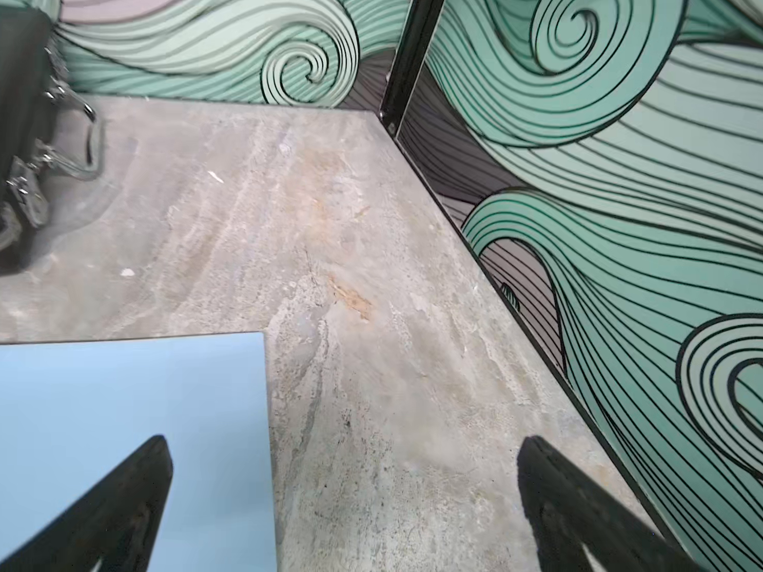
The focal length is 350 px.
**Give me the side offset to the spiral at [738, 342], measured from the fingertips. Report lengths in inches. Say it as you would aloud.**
Right by eleven inches.

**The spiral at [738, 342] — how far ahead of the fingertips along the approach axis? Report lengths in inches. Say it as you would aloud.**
Five inches.

